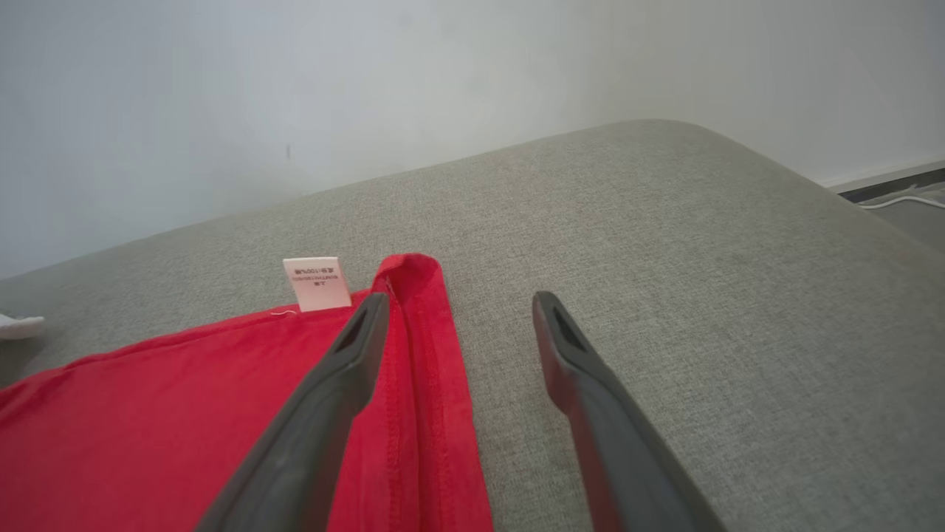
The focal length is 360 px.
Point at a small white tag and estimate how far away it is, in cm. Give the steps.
Location: (317, 283)
Endpoints: (292, 285), (345, 278)
Apparent span = sqrt((345 - 292)^2 + (285 - 278)^2) = 53 px
Physical span: about 2.6 cm
Depth = focal length * physical span / apparent span = 360 * 2.6 / 53 = 17.7 cm
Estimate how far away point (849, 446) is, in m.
0.116
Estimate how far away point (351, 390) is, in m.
0.076
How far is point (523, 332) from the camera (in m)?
0.165
